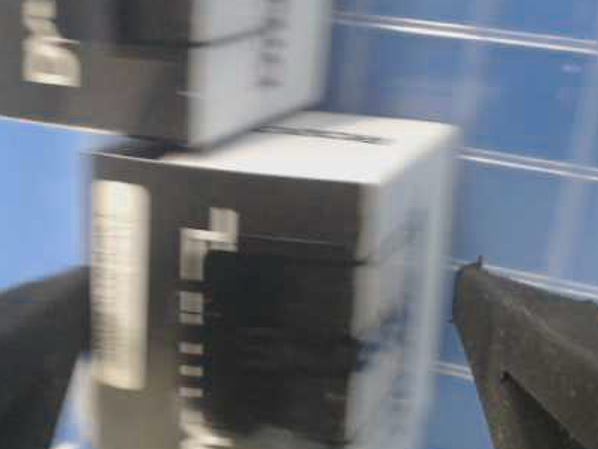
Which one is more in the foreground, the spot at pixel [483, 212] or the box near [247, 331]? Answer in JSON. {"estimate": "box near [247, 331]"}
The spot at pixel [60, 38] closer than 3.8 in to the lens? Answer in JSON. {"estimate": false}
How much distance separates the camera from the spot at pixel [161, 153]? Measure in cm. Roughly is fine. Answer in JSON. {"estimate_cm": 15}
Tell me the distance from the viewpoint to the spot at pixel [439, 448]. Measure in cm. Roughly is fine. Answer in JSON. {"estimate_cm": 20}
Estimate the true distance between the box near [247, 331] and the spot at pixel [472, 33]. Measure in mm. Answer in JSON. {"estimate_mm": 70}
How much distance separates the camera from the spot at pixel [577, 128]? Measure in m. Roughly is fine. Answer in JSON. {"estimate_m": 0.17}
